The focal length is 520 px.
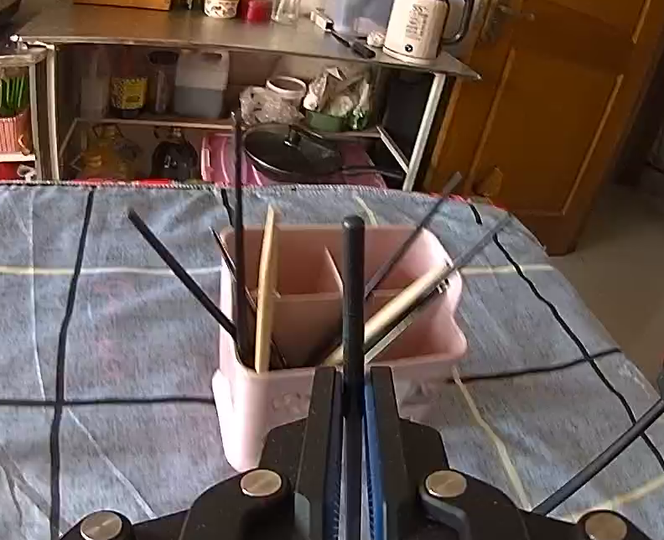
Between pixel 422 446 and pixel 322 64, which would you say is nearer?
pixel 422 446

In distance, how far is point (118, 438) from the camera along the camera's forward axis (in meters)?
0.331

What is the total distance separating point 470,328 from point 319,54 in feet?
2.998

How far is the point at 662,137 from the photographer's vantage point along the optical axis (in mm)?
2902

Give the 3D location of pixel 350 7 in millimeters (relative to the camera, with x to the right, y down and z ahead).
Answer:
(46, -749, 1344)

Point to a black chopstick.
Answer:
[352, 282]

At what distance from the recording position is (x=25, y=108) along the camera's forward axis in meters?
1.080

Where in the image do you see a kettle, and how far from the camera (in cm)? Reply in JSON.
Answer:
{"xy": [426, 14], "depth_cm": 117.2}

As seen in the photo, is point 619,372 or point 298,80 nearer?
point 619,372

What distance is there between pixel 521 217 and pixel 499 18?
794 mm

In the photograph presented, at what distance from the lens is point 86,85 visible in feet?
4.379

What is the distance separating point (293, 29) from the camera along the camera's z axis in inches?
52.94

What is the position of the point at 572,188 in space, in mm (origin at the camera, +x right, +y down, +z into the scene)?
(930, -312, 1831)

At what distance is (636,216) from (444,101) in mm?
1881

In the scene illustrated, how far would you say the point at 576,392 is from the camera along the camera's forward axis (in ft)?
1.475

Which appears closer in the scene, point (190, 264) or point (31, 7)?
point (190, 264)

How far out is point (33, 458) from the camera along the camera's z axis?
0.299 meters

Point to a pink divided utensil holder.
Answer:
(430, 345)

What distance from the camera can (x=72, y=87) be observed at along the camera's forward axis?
1274 mm

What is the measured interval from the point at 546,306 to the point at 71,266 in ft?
1.662
